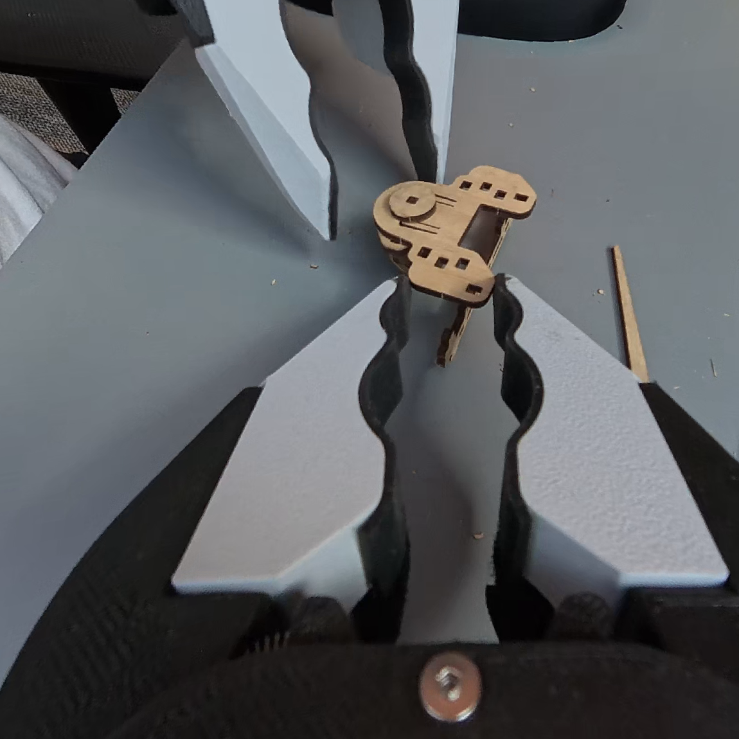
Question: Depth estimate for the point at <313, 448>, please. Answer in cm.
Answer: Somewhere near 8.6 cm.

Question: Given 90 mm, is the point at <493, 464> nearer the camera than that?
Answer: no

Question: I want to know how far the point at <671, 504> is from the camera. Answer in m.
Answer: About 0.068 m.

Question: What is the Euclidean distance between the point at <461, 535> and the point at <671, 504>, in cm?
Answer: The distance is about 9.1 cm.

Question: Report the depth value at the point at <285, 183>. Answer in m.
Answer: The camera is 0.161 m from the point at <285, 183>.

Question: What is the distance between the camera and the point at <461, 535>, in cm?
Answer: That's 15.2 cm.

